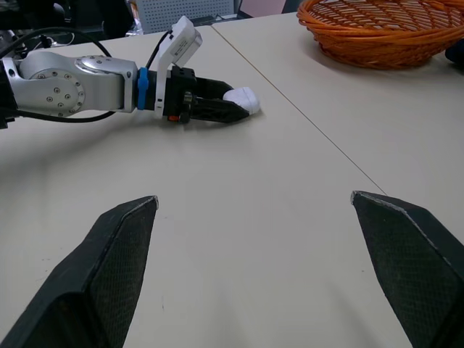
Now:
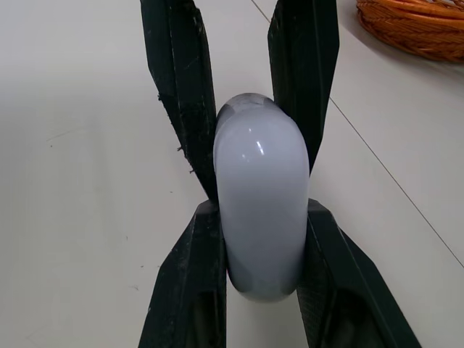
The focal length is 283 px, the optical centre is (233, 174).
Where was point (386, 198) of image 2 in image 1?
[334, 165]
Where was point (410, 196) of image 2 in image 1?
[354, 163]
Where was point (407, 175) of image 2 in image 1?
[352, 149]
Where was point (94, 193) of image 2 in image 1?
[118, 180]
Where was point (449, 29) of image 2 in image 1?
[379, 44]
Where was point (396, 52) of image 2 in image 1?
[351, 68]
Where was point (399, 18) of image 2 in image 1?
[342, 42]
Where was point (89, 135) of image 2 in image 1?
[114, 147]
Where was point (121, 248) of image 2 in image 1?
hidden
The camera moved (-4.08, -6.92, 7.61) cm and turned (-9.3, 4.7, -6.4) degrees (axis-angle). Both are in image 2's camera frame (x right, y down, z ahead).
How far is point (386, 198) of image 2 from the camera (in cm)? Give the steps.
Same point in image 1: (334, 165)
Lens distortion: small
Corrected for the turn = (334, 165) rotated by (9.3, -4.7, 6.4) degrees = (313, 129)
Parallax in x = 313 - 386 = -73 px
Pixels from centre = 313 - 233 = 80 px
Depth = (focal length × move right - pixels from centre × move ahead) / parallax = (283 × (-4.08) - 80 × 7.61) / (-73) = (-1154.64 - 608.8) / (-73) = -1763.44 / (-73) = 24.2 cm
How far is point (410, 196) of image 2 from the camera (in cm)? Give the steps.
Same point in image 1: (354, 163)
Lens distortion: small
Corrected for the turn = (354, 163) rotated by (9.3, -4.7, 6.4) degrees = (332, 130)
Parallax in x = 332 - 410 = -78 px
Pixels from centre = 332 - 233 = 99 px
Depth = (focal length × move right - pixels from centre × move ahead) / parallax = (283 × (-4.08) - 99 × 7.61) / (-78) = (-1154.64 - 753.39) / (-78) = -1908.03 / (-78) = 24.5 cm
